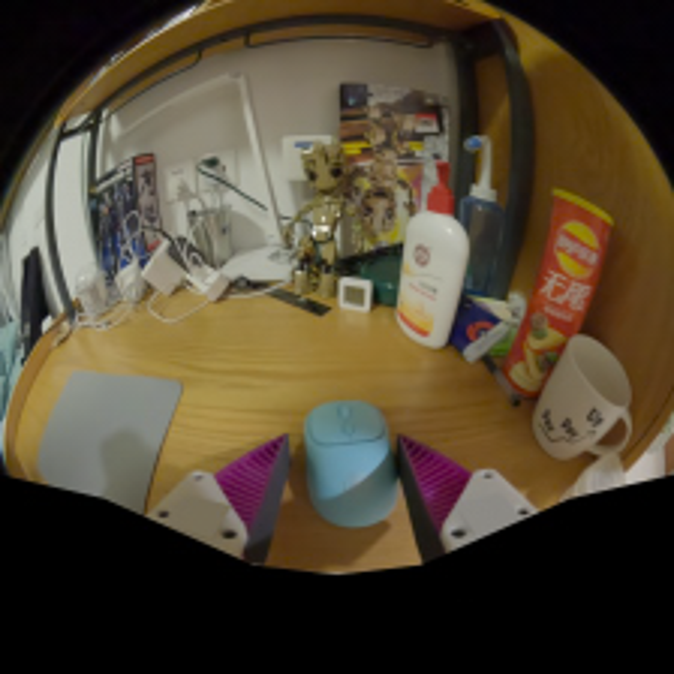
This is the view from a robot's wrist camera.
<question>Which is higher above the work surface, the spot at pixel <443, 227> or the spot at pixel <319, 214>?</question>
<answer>the spot at pixel <443, 227></answer>
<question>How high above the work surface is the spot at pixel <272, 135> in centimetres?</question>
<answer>approx. 26.7cm</answer>
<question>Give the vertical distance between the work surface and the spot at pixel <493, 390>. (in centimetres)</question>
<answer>approx. 0.0cm</answer>
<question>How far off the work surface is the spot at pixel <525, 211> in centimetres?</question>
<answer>approx. 16.9cm</answer>
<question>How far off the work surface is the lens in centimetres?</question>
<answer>approx. 19.1cm</answer>
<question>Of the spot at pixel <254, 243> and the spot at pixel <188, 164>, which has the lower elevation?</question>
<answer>the spot at pixel <254, 243></answer>
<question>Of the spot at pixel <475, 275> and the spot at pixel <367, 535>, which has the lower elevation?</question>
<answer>the spot at pixel <367, 535></answer>
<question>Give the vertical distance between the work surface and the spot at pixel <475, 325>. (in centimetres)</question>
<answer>approx. 2.7cm</answer>
